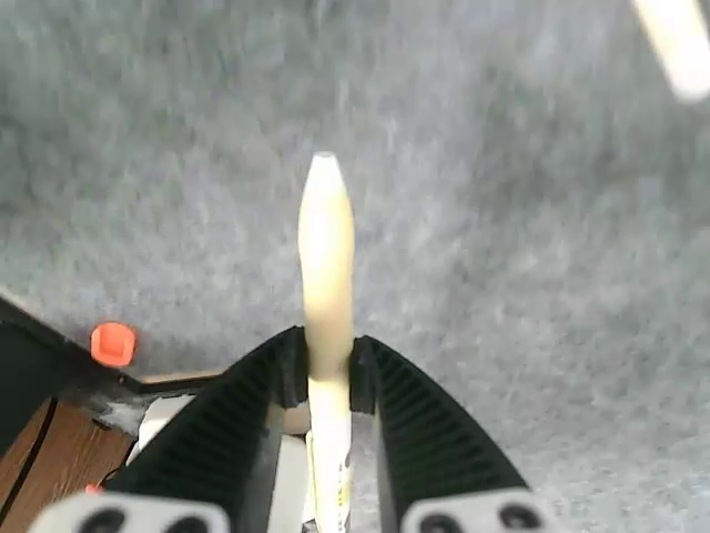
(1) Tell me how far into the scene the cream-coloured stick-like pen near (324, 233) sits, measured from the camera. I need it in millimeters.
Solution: The depth is 113 mm.
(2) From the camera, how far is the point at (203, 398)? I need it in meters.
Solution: 0.105 m, roughly.
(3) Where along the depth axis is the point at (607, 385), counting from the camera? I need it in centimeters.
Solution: Roughly 23.1 cm from the viewpoint.
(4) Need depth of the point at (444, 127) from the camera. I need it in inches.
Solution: Around 6.6 in.
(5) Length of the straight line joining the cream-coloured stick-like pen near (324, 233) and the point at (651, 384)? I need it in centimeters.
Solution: Somewhere around 19.3 cm.
